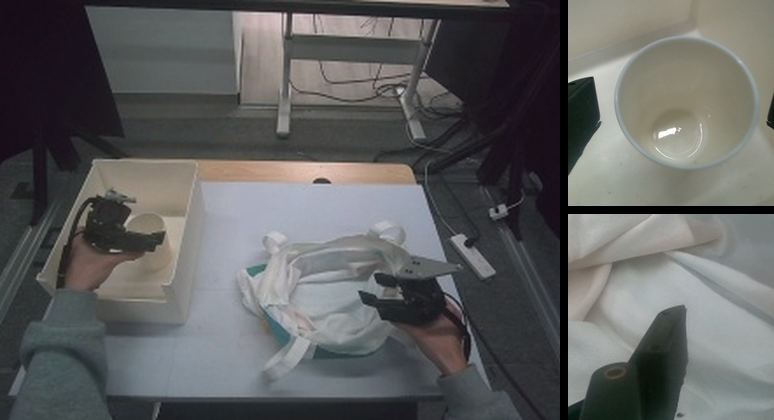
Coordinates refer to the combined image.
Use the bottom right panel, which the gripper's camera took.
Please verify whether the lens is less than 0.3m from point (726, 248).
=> yep
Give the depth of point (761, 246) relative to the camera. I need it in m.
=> It's about 0.187m away.
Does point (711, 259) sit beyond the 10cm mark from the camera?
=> yep
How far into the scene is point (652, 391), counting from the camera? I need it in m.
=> Roughly 0.076m.
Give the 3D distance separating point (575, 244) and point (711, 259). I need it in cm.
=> Best guess: 10.1cm.
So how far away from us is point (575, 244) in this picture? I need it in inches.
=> Approximately 8.0in.
